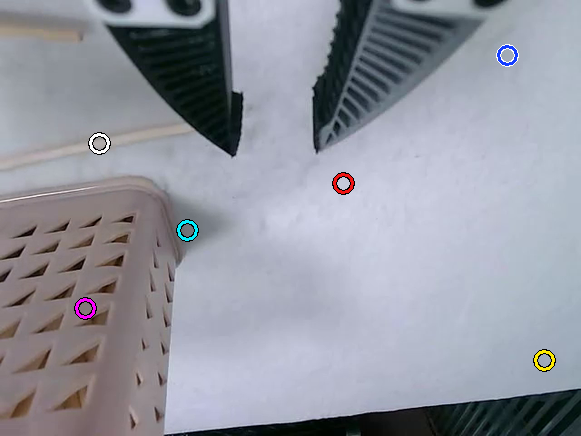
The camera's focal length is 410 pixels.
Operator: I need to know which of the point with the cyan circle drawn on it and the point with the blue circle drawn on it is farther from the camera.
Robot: The point with the cyan circle drawn on it.
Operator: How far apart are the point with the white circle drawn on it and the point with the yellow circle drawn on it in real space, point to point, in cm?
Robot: 45 centimeters.
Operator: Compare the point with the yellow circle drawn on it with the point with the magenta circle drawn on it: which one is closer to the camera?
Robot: The point with the magenta circle drawn on it.
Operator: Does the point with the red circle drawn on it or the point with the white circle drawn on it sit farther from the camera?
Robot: The point with the red circle drawn on it.
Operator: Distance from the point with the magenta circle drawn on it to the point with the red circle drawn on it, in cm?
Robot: 15 centimeters.
